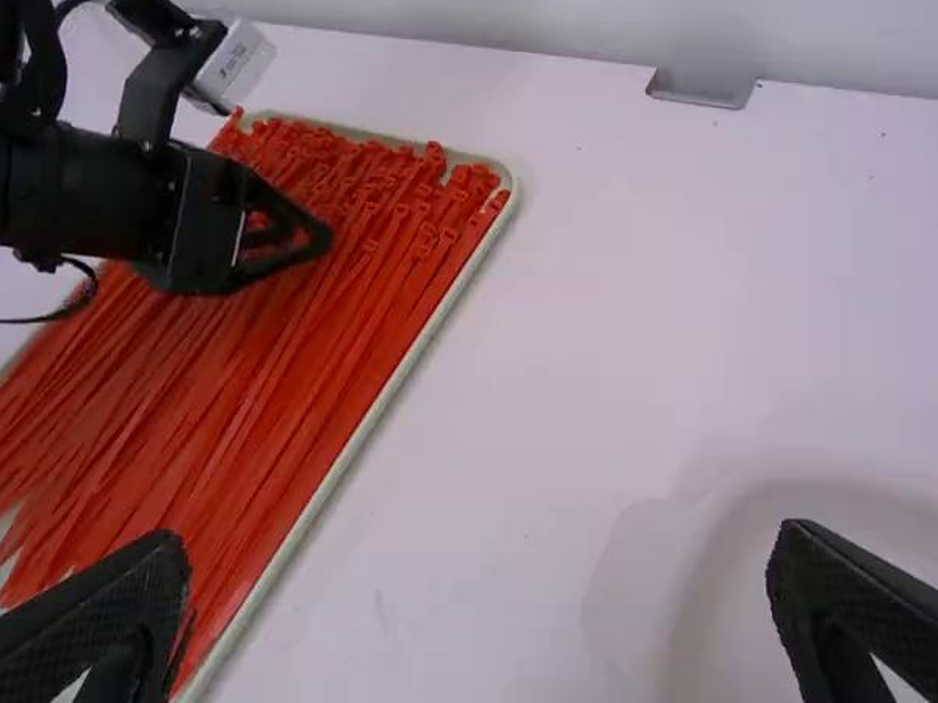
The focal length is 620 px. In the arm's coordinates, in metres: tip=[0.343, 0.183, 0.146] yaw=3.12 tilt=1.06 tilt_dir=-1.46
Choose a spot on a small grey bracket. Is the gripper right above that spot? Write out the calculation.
Small grey bracket: pixel (699, 88)
Going straight down, the gripper lands at: (591, 672)
Gap right in the image ≈ 0.108 m
Gap up in the image ≈ 0.337 m
Image right, in the arm's axes = (cos(yaw), sin(yaw)) = (cos(3.12), sin(3.12)) = (-1.000, 0.022)
Image up, in the arm's axes = (-sin(yaw), cos(yaw)) = (-0.022, -1.000)
Move = gap right × image right + gap up × image up = 0.108 × (-1.000, 0.022) + 0.337 × (-0.022, -1.000) = (-0.115, -0.335) m
New position = tip + move = (0.343, 0.183) + (-0.115, -0.335) = (0.228, -0.152) m
Length of the move = √((-0.115)² + (-0.335)²) = 0.354 m
Lined up (within 0.02 m)? 0.354 ≥ 0.02, so no
